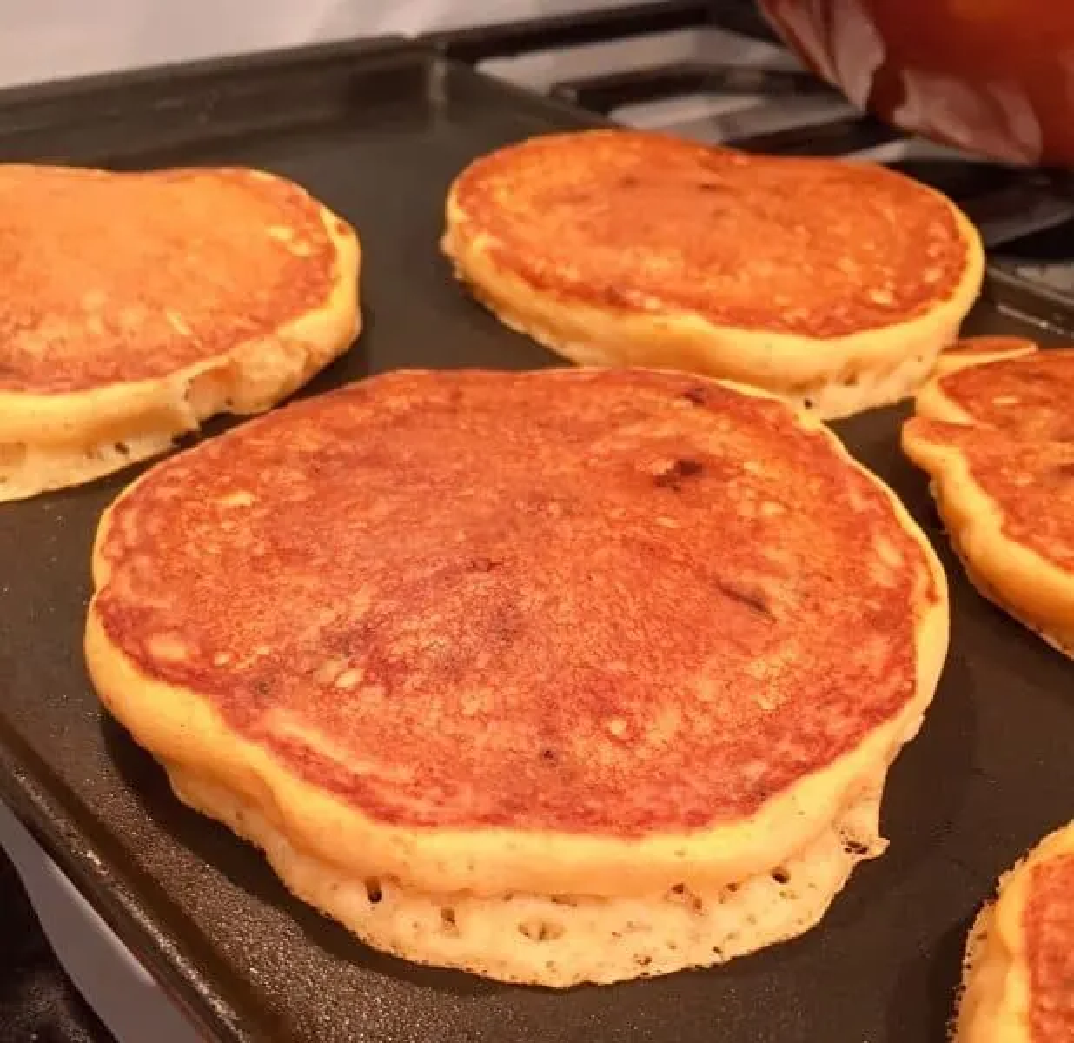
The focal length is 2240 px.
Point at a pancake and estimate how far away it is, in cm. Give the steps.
Pixel: (530, 661)
Opposite edges: (92, 612), (927, 703)
Apparent size = sqrt((927 - 92)^2 + (703 - 612)^2) = 840 px
Real size ≈ 11.0 cm
Depth = focal length * real size / apparent size = 2240 * 11.0 / 840 = 29.3 cm
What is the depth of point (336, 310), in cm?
37.3
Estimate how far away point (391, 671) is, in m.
0.289
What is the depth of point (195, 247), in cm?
38.0
